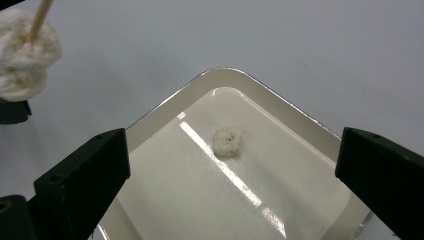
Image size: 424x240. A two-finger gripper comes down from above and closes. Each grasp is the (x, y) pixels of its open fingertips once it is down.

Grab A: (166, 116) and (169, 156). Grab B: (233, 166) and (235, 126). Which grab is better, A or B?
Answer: B

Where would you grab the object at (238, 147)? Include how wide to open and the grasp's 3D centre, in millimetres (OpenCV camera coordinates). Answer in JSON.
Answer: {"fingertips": [[198, 148], [259, 141]], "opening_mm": 46, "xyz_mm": [13, 19, 164]}

